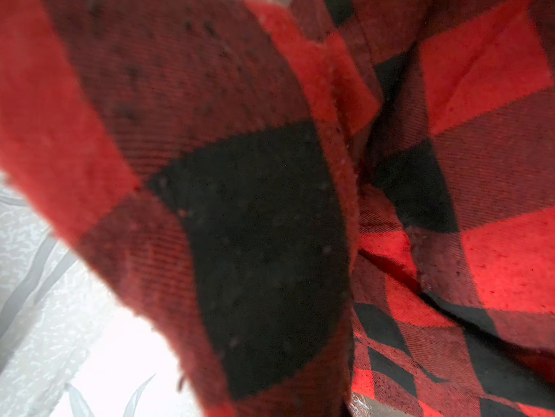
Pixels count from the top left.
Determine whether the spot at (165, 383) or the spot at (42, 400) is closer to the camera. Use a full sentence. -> Between the spot at (165, 383) and the spot at (42, 400), the lens is nearest to the spot at (42, 400).
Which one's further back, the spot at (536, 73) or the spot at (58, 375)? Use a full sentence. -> Of the spot at (536, 73) and the spot at (58, 375), the more distant from the viewpoint is the spot at (58, 375).
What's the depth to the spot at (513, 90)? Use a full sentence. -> The estimated depth of the spot at (513, 90) from the camera is 2.5in.
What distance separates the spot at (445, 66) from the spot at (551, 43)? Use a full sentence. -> As the crow flies, the spot at (445, 66) to the spot at (551, 43) is 0.9in.
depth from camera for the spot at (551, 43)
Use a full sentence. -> The spot at (551, 43) is at a depth of 2.2in.
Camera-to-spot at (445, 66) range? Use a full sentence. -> Looking through the camera, the spot at (445, 66) is about 2.8in away.
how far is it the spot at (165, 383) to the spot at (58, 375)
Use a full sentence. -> The estimated distance from the spot at (58, 375) to the spot at (165, 383) is 7.6in.
